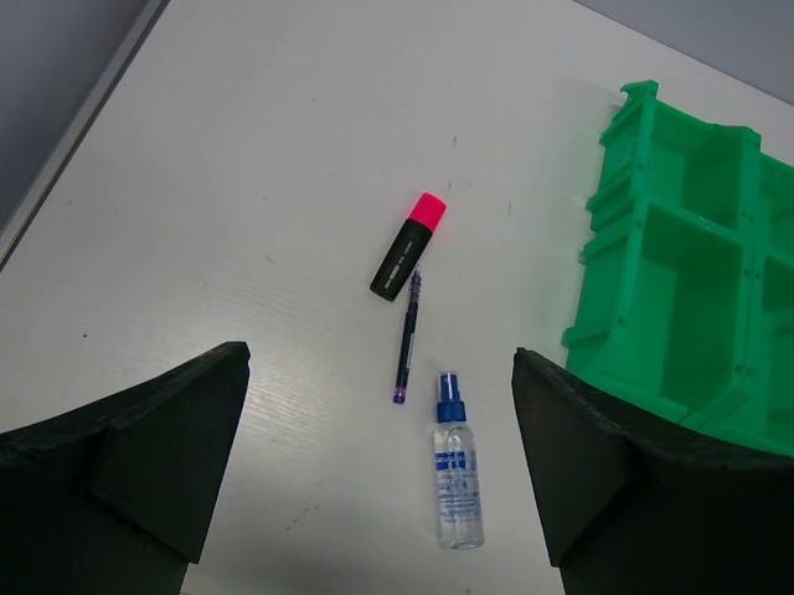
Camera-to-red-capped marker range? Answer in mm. 423 millimeters.
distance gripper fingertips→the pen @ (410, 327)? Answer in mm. 259 millimeters.
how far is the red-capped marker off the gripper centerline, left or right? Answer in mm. Right by 22 millimeters.
